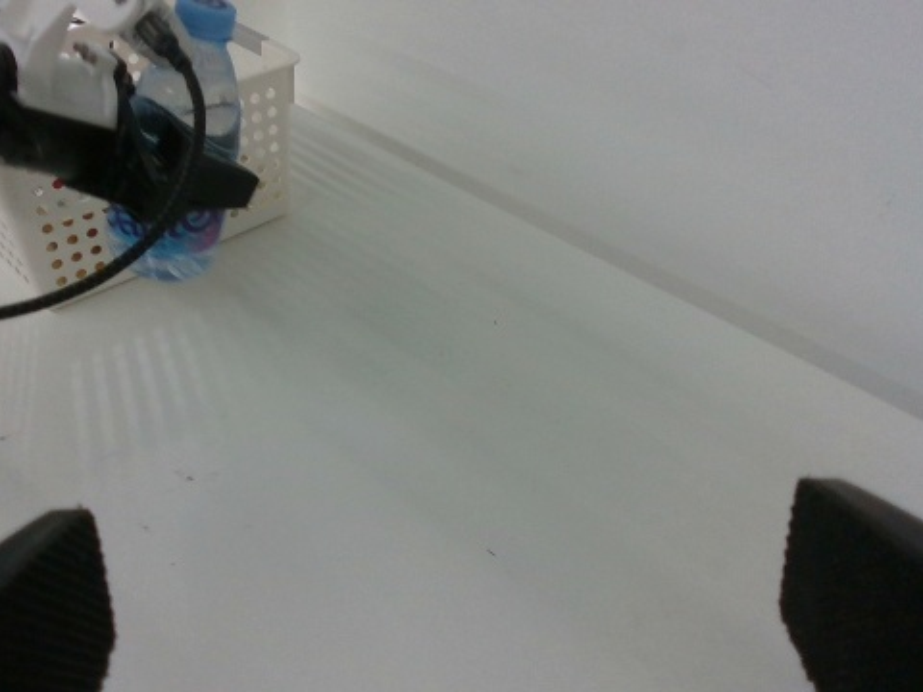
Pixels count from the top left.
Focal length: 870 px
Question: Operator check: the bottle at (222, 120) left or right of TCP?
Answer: Left

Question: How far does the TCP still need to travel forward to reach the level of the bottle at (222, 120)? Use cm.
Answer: 37.5 cm

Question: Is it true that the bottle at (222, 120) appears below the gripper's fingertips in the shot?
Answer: No

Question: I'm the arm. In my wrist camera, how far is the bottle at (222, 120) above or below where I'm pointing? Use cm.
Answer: Up 2.3 cm

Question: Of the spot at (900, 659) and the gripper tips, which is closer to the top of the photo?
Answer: The gripper tips

